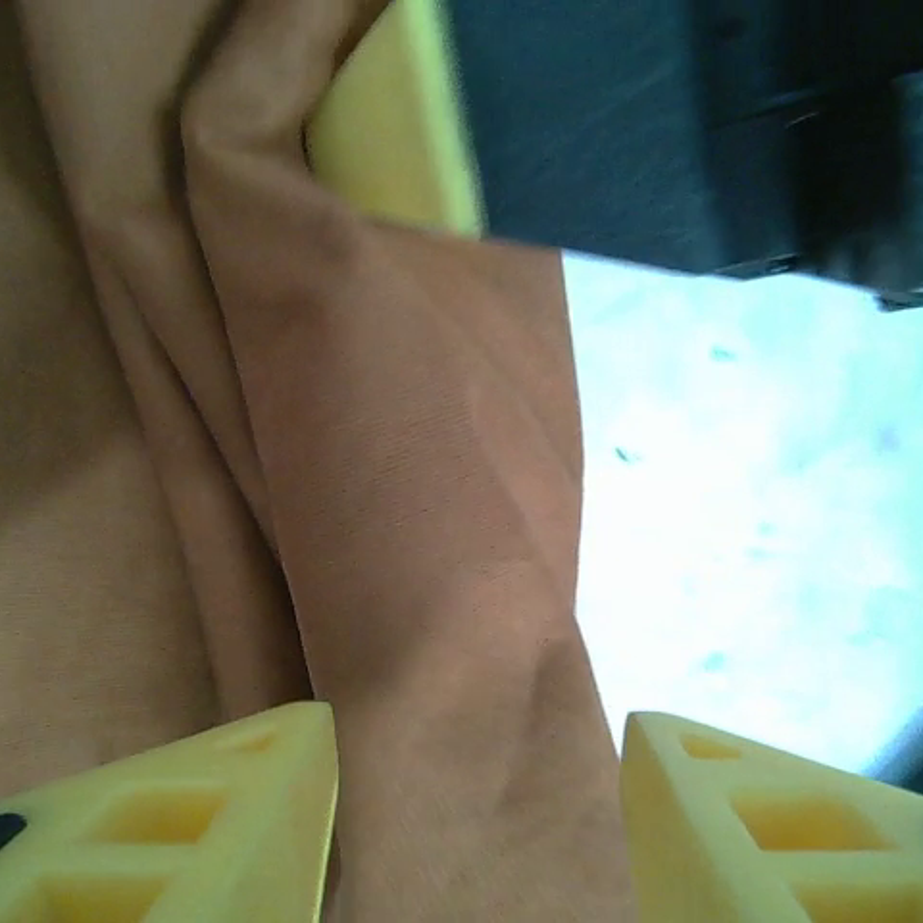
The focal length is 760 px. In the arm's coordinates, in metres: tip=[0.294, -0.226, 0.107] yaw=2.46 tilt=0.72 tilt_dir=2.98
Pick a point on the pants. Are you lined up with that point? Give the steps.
Pants: at (393, 481)
Spot straight below the gripper: (329, 645)
Offset right in the image ≈ 0.010 m
Offset up in the image ≈ 0.027 m
Image right, in the arm's axes = (cos(yaw), sin(yaw)) = (cos(2.46), sin(2.46)) = (-0.777, 0.630)
Image up, in the arm's axes = (-sin(yaw), cos(yaw)) = (-0.630, -0.777)
Move = offset right * image right + offset up * image up = 0.010 * (-0.777, 0.630) + 0.027 * (-0.630, -0.777) = (-0.025, -0.015) m
Goal = tip + move = (0.294, -0.226) + (-0.025, -0.015) = (0.269, -0.241) m
Length of the move = sqrt((-0.025)^2 + (-0.015)^2) = 0.029 m
Lined up (within 0.02 m)? 0.029 >= 0.02, so no
